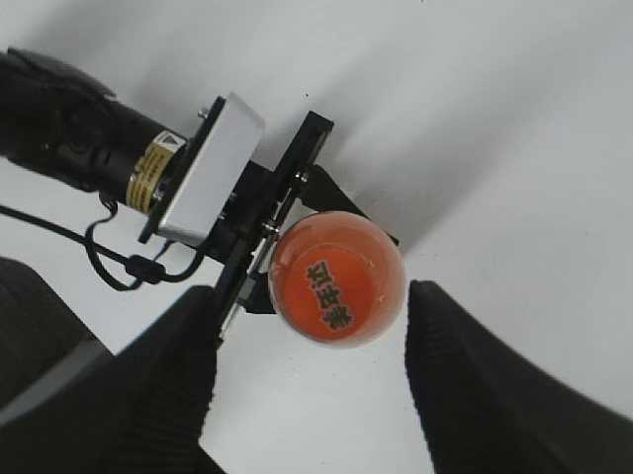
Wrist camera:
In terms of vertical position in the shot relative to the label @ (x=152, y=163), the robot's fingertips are further down.
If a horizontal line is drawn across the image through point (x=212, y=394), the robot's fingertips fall above it.
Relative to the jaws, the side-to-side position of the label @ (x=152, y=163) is 4 in to the left.
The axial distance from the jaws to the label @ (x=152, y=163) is 7 in.
